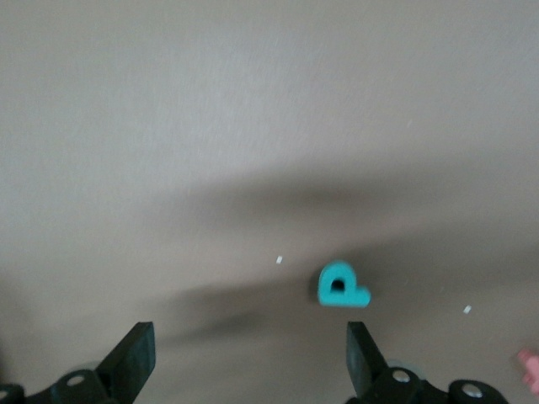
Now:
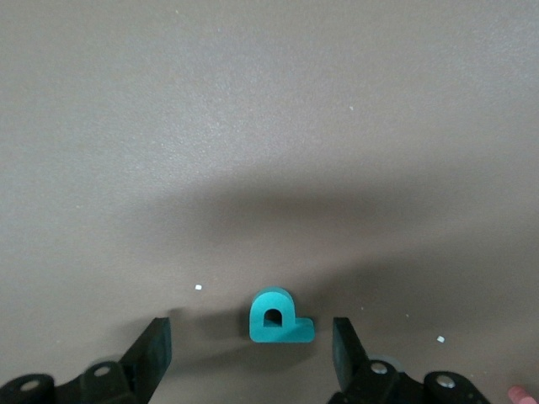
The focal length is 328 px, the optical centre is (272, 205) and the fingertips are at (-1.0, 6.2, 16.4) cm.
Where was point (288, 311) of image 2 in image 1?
[350, 280]
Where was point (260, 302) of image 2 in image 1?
[328, 272]
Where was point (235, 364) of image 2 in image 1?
[304, 322]
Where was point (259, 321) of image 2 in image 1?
[327, 288]
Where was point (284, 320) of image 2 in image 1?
[346, 287]
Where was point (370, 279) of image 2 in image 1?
[410, 257]
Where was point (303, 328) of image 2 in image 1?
[361, 295]
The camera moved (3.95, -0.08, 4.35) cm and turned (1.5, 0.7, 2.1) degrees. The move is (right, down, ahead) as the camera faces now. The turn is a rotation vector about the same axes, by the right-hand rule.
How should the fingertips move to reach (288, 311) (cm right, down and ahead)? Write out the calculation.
Match in image 1: (350, 280)
Lens distortion: small
Corrected for the turn = (350, 280) rotated by (-1.5, -0.7, -2.1) degrees = (349, 286)
Parallax in x = 349 − 288 = 61 px
Pixels from centre = 349 − 272 = 77 px
Depth = (focal length × move right − pixels from centre × move ahead) ÷ parallax = (328 × 3.95 − 77 × 4.35) ÷ 61 = (1295.6 − 334.95) ÷ 61 = 960.65 ÷ 61 = 15.7 cm
Right of the camera = (x − centre x) × depth ÷ focal length = (288 − 272) × 15.7 ÷ 328 = 0.8 cm
Down from the camera = (y − centre y) × depth ÷ focal length = (311 − 205) × 15.7 ÷ 328 = 5.1 cm
From the fingertips = (right, down, depth) − fingertips = (0.8, 5.1, 15.7) − (-1.0, 6.2, 16.4) = (1.8, -1.1, -0.7) cm
Would closing now pinch that exact spot? maybe
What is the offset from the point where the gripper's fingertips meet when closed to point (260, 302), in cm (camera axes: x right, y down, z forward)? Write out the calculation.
Match in image 1: (328, 272)
Lens distortion: small
Corrected for the turn = (328, 272) rotated by (-1.5, -0.7, -2.1) degrees = (327, 279)
Parallax in x = 327 − 260 = 67 px
Pixels from centre = 327 − 272 = 55 px
Depth = (focal length × move right − pixels from centre × move ahead) ÷ parallax = (328 × 3.95 − 55 × 4.35) ÷ 67 = (1295.6 − 239.25) ÷ 67 = 1056.35 ÷ 67 = 15.8 cm
Right of the camera = (x − centre x) × depth ÷ focal length = (260 − 272) × 15.8 ÷ 328 = -0.6 cm
Down from the camera = (y − centre y) × depth ÷ focal length = (302 − 205) × 15.8 ÷ 328 = 4.7 cm
From the fingertips = (right, down, depth) − fingertips = (-0.6, 4.7, 15.8) − (-1.0, 6.2, 16.4) = (0.4, -1.5, -0.6) cm
Would closing now pinch that exact spot? maybe
